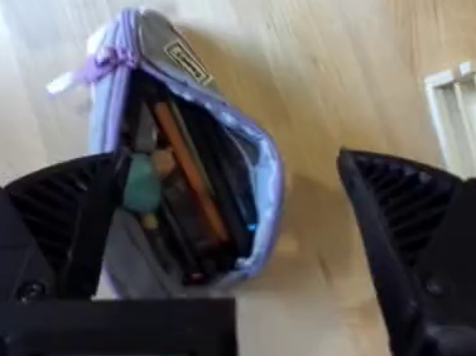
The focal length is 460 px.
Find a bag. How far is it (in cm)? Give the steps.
Position in the image: (147, 78)
Endpoints: (129, 9), (216, 289)
Size in pixels = √((216 - 129)² + (289 - 9)²) = 293 px
Actual size ≈ 21.2 cm
Depth = focal length · actual size / size in pixels = 460 · 21.2 / 293 = 33.3 cm
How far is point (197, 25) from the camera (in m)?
0.395
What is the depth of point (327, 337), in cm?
37.7
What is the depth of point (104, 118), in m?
0.292
